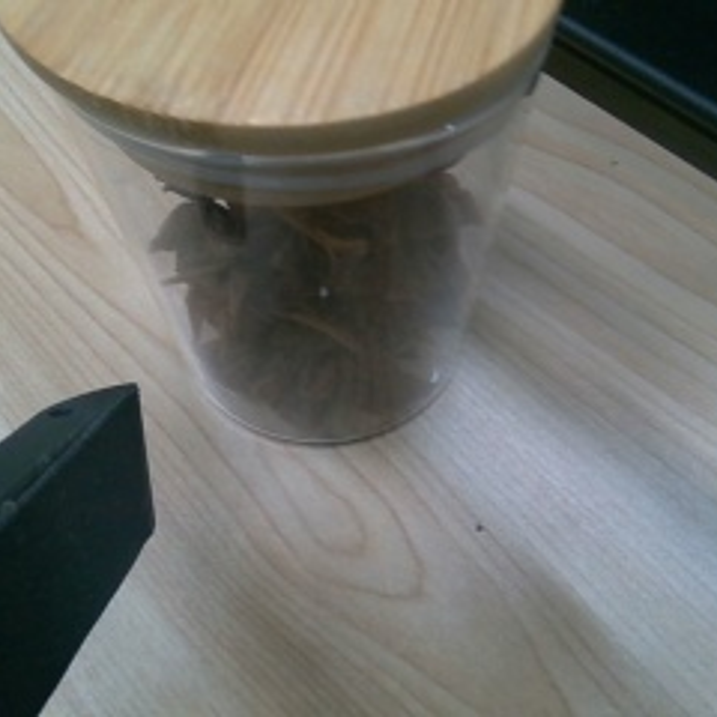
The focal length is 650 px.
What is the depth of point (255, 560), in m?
0.12
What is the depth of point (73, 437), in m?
0.07
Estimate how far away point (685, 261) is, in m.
0.16
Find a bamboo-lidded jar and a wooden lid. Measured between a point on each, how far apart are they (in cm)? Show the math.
Bamboo-lidded jar: pixel (315, 112), depth: about 6.2 cm
Wooden lid: pixel (240, 76), depth: about 6.3 cm
Difference across the image: about 0.9 cm
Depth difference = 6.3 - 6.2 = 0.1 cm
Distance = sqrt(difference across the image^2 + depth difference^2) = sqrt(0.9^2 + 0.1^2) = 0.9 cm
